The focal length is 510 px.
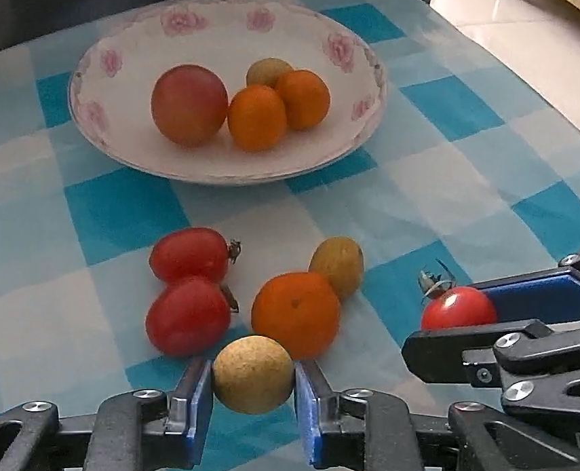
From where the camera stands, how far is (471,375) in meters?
0.140

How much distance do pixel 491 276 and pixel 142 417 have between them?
0.643 ft

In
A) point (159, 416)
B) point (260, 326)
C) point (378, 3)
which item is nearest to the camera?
point (159, 416)

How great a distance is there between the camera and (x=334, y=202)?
26.3 centimetres

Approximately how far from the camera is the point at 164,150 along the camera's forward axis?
263 millimetres

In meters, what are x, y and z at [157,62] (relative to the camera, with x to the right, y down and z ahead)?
(-0.085, -0.113, 0.310)

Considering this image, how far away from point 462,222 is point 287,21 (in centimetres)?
18.0

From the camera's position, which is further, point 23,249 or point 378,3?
point 378,3

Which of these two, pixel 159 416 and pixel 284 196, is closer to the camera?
pixel 159 416

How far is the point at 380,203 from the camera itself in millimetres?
266

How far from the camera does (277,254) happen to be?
0.240 m

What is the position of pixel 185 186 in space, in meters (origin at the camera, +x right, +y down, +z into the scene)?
(-0.054, -0.026, 0.262)

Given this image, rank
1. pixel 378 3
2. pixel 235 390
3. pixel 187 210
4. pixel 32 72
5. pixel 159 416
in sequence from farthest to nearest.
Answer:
1. pixel 378 3
2. pixel 32 72
3. pixel 187 210
4. pixel 235 390
5. pixel 159 416

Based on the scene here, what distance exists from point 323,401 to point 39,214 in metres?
0.195

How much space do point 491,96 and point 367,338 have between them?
220 millimetres

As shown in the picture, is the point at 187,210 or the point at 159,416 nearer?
the point at 159,416

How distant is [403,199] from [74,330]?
0.584ft

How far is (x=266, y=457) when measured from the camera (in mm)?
180

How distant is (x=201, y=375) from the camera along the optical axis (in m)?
0.127

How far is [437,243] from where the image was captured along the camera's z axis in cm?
25.3

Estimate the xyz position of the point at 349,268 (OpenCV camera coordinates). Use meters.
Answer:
(0.025, 0.014, 0.216)

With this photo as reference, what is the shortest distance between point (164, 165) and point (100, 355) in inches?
3.85

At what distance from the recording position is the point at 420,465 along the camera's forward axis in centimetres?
7.6
